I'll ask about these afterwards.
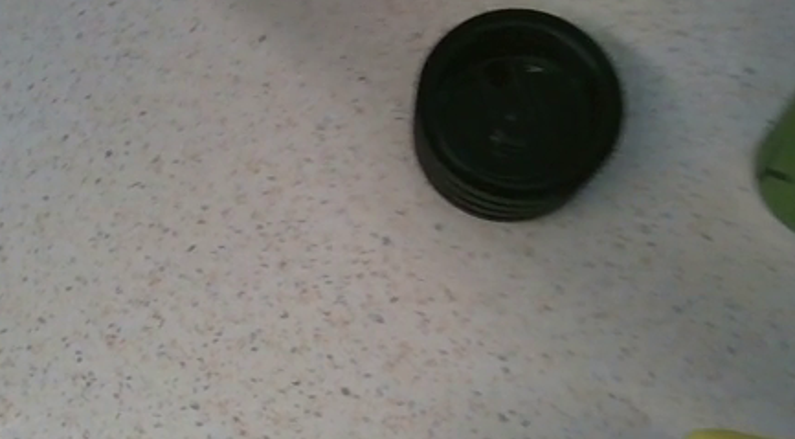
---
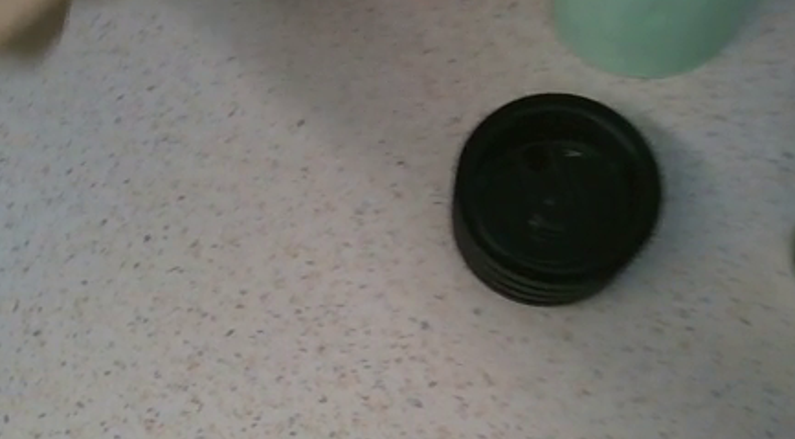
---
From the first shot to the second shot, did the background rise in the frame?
no

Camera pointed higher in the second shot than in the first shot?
yes

